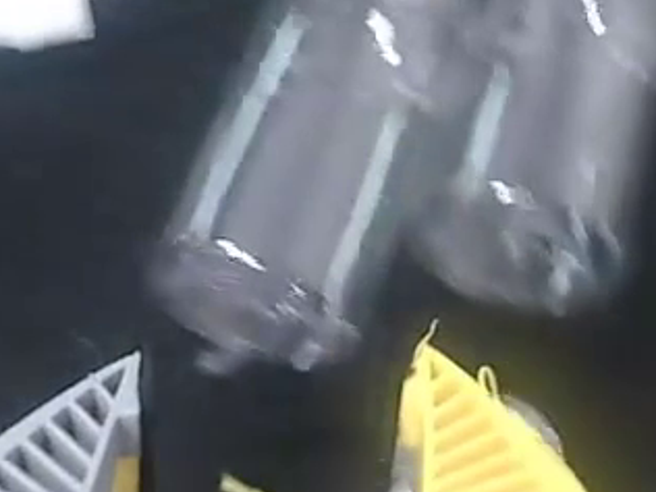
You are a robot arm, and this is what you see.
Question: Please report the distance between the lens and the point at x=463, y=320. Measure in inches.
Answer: 8.0 inches.

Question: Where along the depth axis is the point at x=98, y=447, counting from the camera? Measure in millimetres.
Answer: 109 millimetres.

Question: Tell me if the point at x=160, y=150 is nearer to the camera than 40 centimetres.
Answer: Yes.

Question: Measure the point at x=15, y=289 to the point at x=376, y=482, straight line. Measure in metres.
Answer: 0.083 metres.

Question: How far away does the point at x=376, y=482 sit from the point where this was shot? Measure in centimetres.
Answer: 18.6 centimetres.

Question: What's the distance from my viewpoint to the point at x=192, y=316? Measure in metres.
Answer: 0.193 metres.

